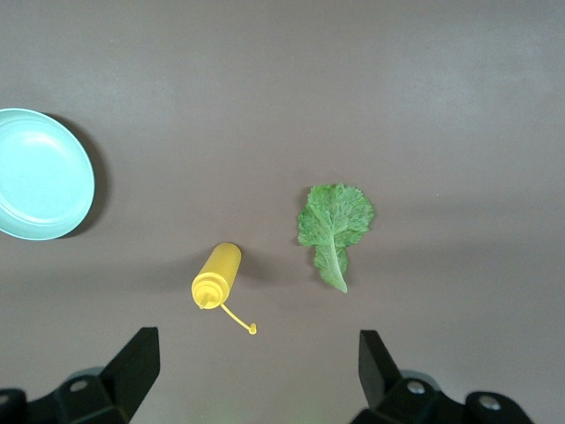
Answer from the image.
Which way, right or left, should the view swing so the shot moves off the green lettuce leaf @ column 335, row 221 and onto the yellow squeeze bottle @ column 217, row 276? left
Told to pick the object farther right in the photo, which should the robot choose: the green lettuce leaf @ column 335, row 221 or the yellow squeeze bottle @ column 217, row 276? the green lettuce leaf
